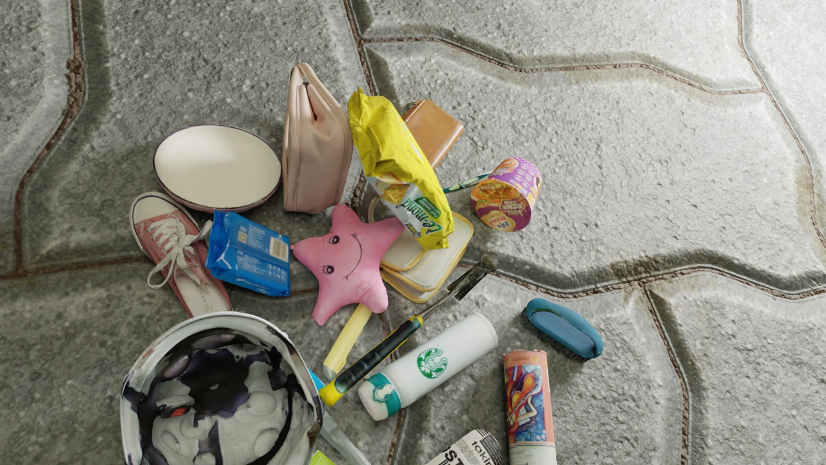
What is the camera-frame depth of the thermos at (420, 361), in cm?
87.9
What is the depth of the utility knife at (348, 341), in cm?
89.9
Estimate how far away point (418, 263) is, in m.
0.94
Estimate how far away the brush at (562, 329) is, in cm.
96.7
